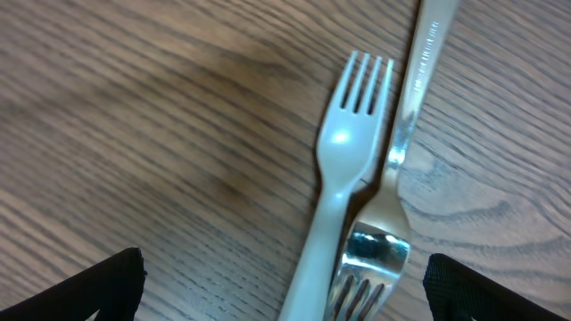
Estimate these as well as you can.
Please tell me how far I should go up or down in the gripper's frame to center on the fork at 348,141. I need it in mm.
22 millimeters up

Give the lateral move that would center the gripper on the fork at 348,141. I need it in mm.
29 millimeters right

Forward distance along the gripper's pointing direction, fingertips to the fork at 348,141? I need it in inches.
2.1 inches

